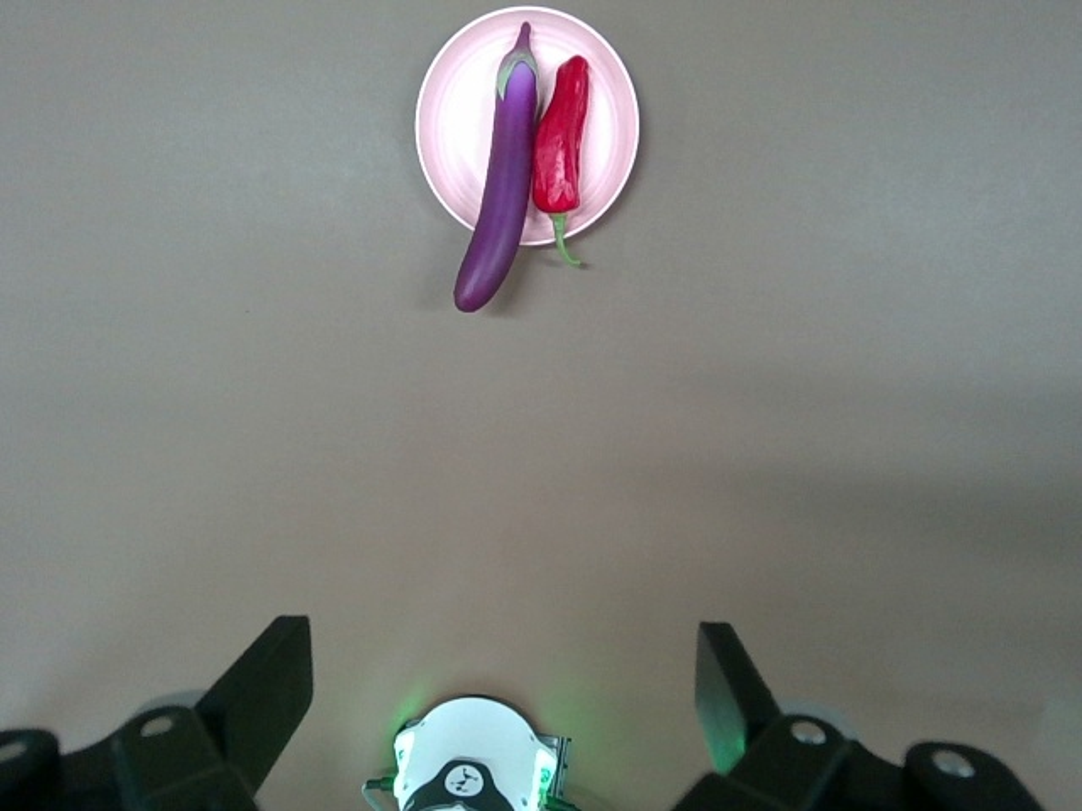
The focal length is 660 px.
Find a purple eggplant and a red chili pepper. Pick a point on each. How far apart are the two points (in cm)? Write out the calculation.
Purple eggplant: pixel (497, 232), depth: about 55.3 cm
Red chili pepper: pixel (558, 144), depth: about 55.7 cm
Gap across the image: about 9.2 cm
Depth gap = 55.7 - 55.3 = 0.4 cm
Straight-line distance = sqrt(gap across the image^2 + depth gap^2) = sqrt(9.2^2 + 0.4^2) = 9.2 cm
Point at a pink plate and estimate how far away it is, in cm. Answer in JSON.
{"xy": [457, 102], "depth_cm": 58.6}
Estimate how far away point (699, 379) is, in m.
0.65
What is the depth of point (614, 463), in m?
0.67
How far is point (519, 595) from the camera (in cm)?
71.5
